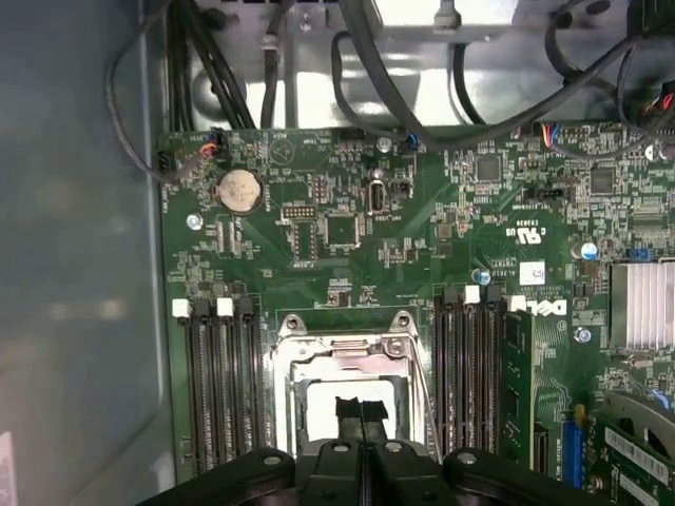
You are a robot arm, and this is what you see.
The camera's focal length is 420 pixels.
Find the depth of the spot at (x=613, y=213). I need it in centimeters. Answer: 21.1
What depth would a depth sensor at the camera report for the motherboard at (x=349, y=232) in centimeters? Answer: 20.9
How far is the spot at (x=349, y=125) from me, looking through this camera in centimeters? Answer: 21.8
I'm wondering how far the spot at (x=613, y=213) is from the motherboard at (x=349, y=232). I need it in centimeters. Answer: 13.6
